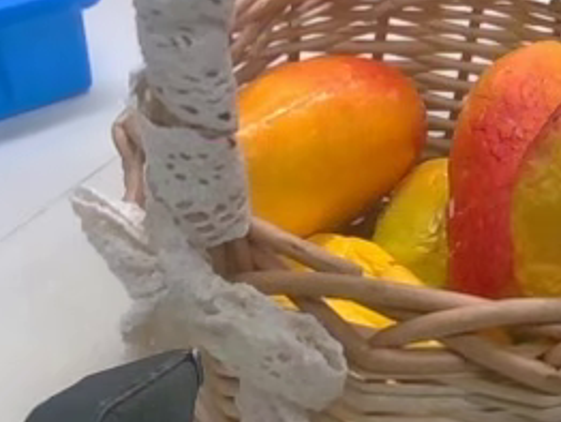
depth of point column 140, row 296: 18 cm
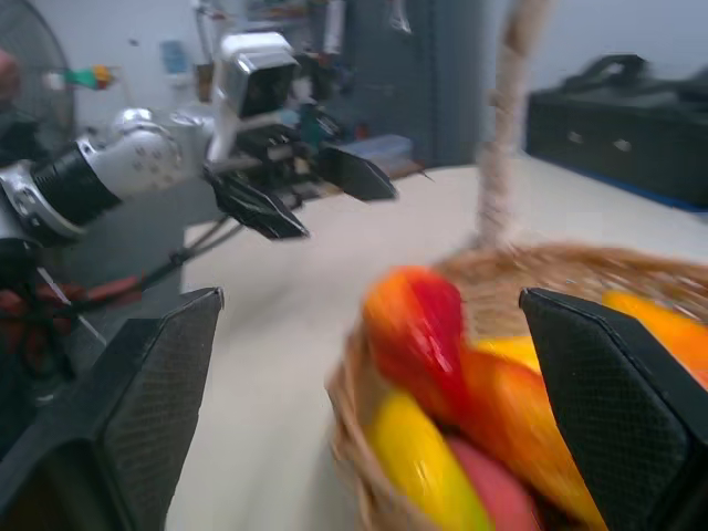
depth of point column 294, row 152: 31 cm
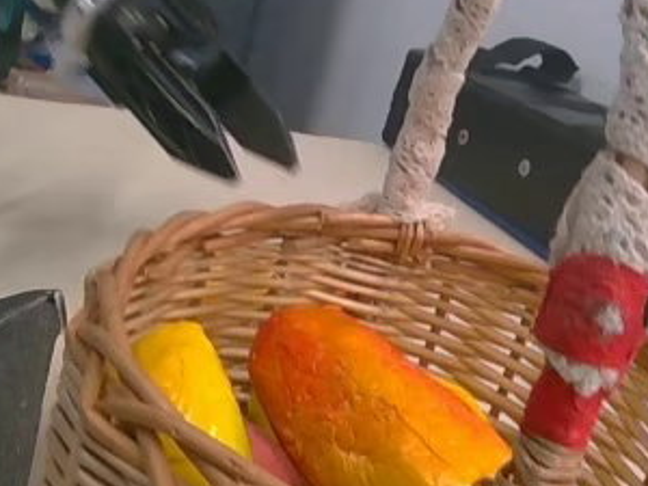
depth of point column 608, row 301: 13 cm
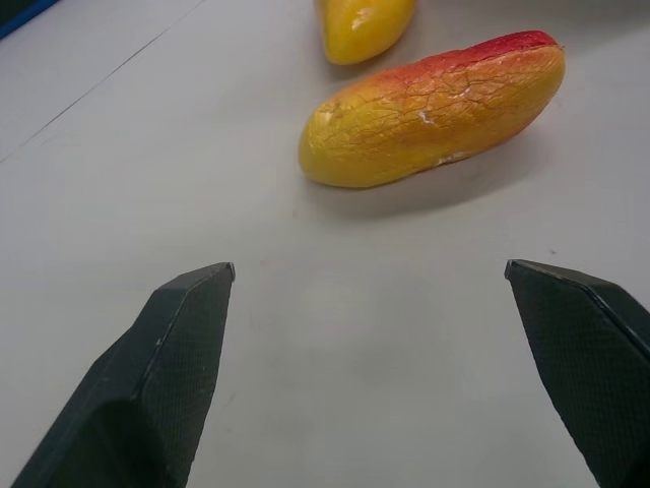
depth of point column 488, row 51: 16 cm
